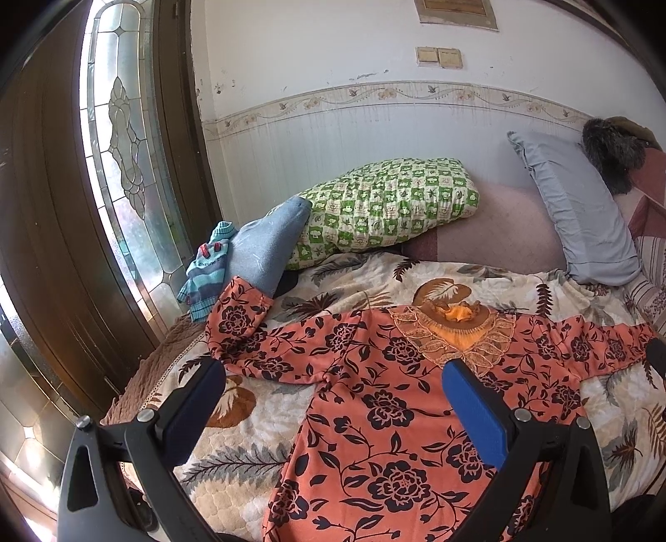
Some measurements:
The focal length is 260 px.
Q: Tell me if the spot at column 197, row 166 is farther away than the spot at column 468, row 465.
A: yes
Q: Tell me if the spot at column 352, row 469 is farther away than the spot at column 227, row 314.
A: no
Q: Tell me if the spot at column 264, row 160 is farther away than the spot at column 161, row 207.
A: yes
